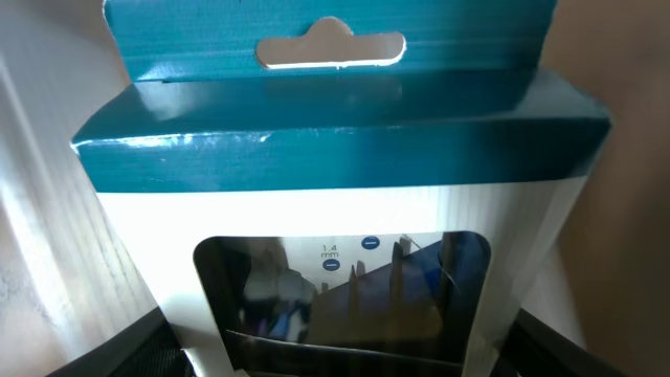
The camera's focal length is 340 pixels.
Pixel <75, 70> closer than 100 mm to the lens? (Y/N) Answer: N
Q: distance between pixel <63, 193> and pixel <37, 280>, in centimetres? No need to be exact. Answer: 6
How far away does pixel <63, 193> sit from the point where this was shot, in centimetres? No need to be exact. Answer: 21
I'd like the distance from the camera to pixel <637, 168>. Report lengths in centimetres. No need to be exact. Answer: 23
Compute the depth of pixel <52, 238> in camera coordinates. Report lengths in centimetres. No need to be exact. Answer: 22
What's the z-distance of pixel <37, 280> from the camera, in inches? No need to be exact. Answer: 9
